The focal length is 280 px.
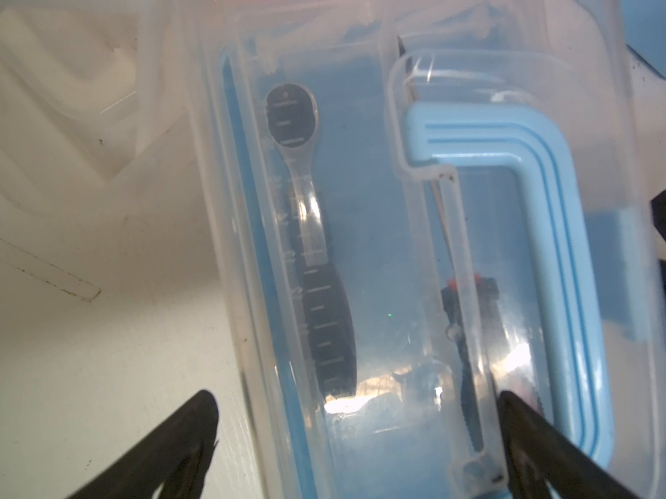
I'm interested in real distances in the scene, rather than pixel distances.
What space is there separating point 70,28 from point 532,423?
320 mm

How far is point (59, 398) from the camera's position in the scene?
0.21 m

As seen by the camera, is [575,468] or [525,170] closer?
[575,468]

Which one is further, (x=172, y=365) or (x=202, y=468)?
(x=172, y=365)

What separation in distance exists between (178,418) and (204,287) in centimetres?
13.5

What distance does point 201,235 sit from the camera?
20.6cm

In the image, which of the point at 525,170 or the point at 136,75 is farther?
the point at 136,75

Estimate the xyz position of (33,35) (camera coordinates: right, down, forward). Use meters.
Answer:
(-0.196, -0.133, 0.200)

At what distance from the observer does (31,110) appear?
20.3 cm

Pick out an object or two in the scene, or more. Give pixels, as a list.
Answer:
- blue handle [562,259]

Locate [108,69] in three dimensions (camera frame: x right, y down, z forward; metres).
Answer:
(-0.151, -0.114, 0.201)

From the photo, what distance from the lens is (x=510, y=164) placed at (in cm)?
8.7

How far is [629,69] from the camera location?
20.0 cm

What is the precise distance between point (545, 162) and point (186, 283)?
217 mm

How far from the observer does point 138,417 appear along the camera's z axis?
0.688 ft

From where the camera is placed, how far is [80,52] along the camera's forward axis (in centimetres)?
20.1

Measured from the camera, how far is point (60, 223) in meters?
0.21

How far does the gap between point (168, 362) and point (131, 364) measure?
0.98 inches
